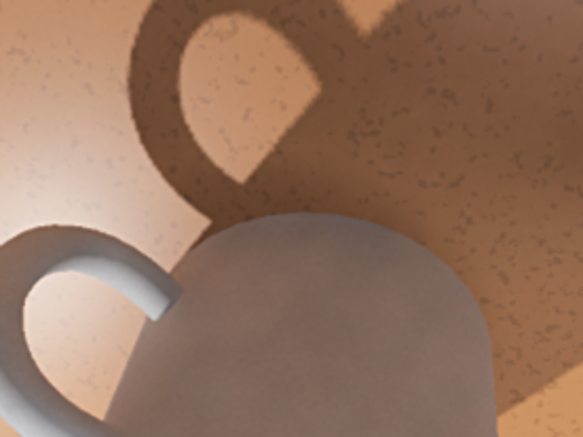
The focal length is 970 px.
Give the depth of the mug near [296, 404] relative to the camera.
6.7 inches
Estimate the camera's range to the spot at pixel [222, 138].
8.8 inches
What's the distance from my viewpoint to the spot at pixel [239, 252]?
8.7 inches
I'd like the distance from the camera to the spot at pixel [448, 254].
9.1 inches
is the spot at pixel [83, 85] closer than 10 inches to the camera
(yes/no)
yes
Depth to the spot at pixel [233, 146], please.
8.8 inches
